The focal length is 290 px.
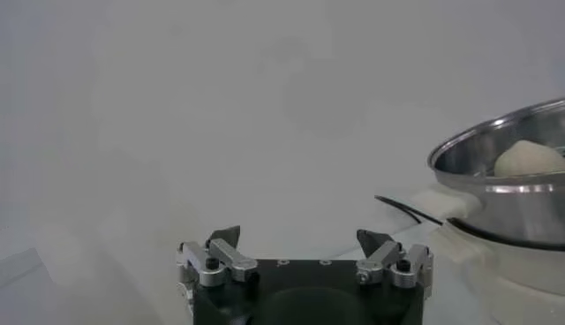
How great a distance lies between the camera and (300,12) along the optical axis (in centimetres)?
60.3

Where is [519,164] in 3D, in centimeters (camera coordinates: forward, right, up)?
(38.3, 31.4, -0.1)

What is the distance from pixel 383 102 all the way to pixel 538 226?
0.42 meters

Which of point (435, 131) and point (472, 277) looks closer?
point (472, 277)

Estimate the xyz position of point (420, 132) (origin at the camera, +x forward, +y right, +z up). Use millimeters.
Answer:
(656, 310, 70)

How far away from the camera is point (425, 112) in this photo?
64.9 cm

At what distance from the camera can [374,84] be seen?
0.63 m

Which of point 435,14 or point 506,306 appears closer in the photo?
point 506,306

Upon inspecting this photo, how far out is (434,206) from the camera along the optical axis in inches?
13.29

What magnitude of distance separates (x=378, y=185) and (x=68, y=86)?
699 mm

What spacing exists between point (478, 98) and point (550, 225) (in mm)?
483

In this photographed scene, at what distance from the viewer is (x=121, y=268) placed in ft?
2.14

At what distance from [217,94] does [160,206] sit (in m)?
0.27

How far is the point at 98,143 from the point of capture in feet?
2.01

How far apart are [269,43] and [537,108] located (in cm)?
47.7

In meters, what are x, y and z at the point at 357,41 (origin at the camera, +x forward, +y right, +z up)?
(0.617, 0.158, 0.259)

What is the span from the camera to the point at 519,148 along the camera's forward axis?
0.39 metres

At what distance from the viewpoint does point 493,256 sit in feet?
1.03

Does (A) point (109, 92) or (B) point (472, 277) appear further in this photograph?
(A) point (109, 92)

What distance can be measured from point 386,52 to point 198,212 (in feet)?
1.77

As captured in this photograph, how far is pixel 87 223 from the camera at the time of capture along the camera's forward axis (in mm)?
635
